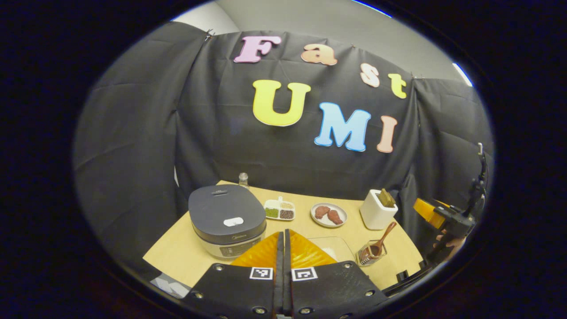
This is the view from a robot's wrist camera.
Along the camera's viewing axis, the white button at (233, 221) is 13.5 inches out.
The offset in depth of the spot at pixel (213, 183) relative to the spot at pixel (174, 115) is 10.0 inches.
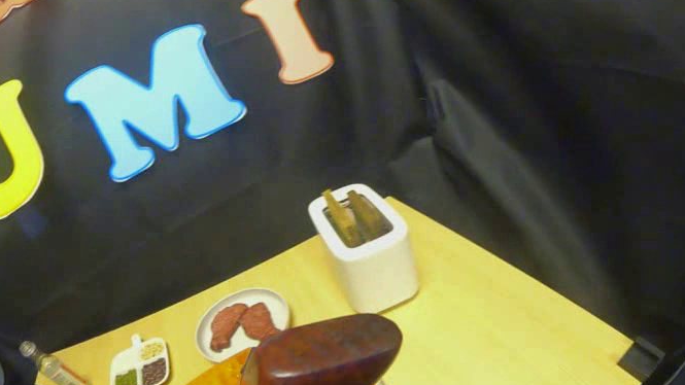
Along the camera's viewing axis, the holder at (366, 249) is 19.2 inches out.
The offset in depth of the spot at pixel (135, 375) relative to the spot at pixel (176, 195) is -9.6 inches.
